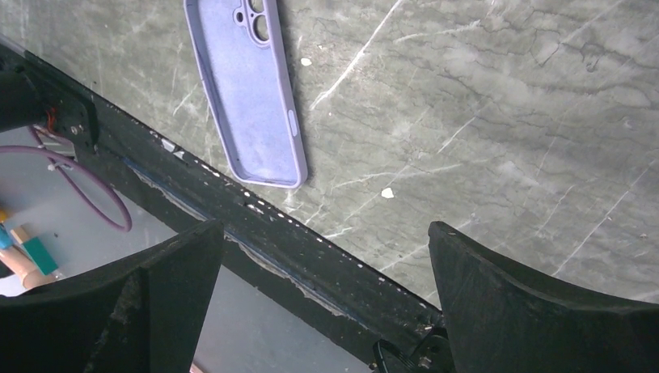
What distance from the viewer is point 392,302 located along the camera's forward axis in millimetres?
296

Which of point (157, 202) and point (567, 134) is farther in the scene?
point (157, 202)

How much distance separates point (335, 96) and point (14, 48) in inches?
16.74

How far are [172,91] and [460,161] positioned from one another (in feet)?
0.828

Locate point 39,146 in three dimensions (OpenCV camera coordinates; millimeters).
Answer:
(-400, -55, 487)

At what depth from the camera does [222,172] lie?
0.332m

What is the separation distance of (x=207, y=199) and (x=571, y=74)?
31.8cm

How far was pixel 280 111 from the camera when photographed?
25.9 cm

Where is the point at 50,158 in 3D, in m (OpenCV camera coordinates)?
(-0.385, -0.038, 0.488)

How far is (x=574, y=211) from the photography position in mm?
194

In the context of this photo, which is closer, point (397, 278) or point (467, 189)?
point (467, 189)

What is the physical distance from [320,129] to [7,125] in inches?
14.77

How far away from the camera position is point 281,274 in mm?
346

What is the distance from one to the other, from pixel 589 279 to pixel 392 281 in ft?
0.443

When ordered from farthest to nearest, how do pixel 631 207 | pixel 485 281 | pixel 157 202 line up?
pixel 157 202 → pixel 631 207 → pixel 485 281

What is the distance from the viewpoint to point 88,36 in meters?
0.339

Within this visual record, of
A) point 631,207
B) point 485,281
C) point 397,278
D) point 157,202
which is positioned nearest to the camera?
point 485,281

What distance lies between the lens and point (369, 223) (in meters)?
0.271

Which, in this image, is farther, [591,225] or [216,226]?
[591,225]

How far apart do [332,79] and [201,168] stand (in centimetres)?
17.5

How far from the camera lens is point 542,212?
8.00 inches

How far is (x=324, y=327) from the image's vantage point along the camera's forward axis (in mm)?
353

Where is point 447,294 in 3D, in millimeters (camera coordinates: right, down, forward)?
(41, 38, 122)
